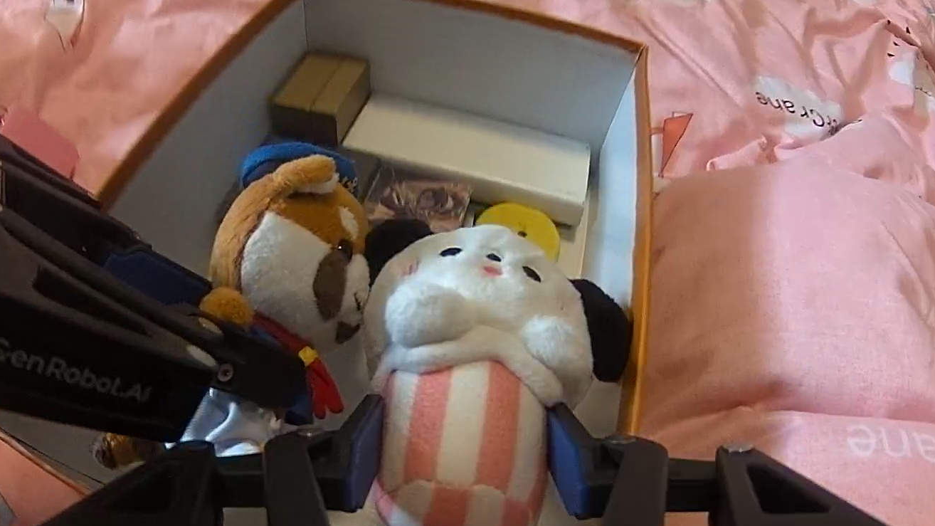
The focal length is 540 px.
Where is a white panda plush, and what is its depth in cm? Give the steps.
Position in the image: (477, 332)
Edge pixels: (371, 380), (586, 390)
Size in pixels = √((586 - 371)² + (390 - 380)²) = 215 px
True size ≈ 5.7 cm
Distance = focal length · true size / size in pixels = 540 · 5.7 / 215 = 14.3 cm
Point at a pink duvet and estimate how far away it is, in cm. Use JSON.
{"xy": [849, 258], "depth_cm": 22.0}
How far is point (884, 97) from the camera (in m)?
0.500
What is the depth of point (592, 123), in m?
0.336
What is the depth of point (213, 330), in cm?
12.0
